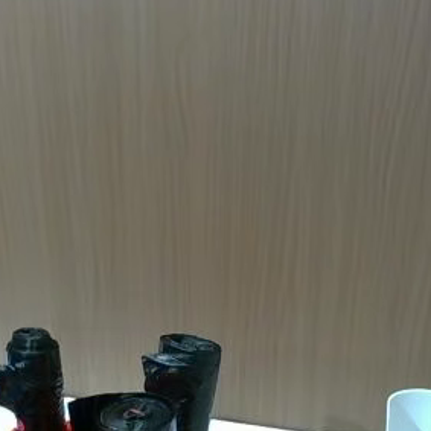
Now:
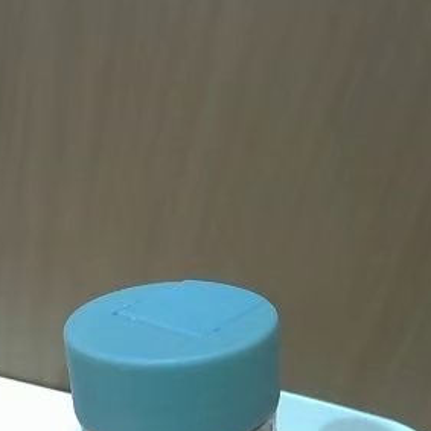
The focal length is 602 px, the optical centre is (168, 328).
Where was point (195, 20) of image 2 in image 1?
[415, 151]
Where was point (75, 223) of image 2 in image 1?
[334, 304]
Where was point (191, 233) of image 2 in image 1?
[426, 300]
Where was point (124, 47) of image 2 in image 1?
[363, 178]
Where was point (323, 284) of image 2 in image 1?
out of view
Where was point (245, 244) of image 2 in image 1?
out of view
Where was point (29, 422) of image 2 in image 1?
out of view
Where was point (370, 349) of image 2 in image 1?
out of view
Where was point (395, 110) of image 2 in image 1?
out of view
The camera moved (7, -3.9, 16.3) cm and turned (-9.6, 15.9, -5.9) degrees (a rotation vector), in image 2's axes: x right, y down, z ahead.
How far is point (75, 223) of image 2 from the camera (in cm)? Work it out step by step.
Match in image 1: (334, 304)
Lens distortion: small
With the camera's turn undone = (334, 304) rotated by (9.6, -15.9, 5.9) degrees = (171, 212)
Disparity in x = 171 - 75 = 96 px
Pixels from centre = 171 - 168 = 3 px
Depth = (focal length * move right - pixels from centre * move ahead) / disparity = (602 * 7 - 3 * 16.3) / 96 = (4214 - 48.9) / 96 = 4165.1 / 96 = 43.4 cm
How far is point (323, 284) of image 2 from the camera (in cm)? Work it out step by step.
Match in image 1: out of view, so can't triangulate
Depth by eye ≈ 42.5 cm
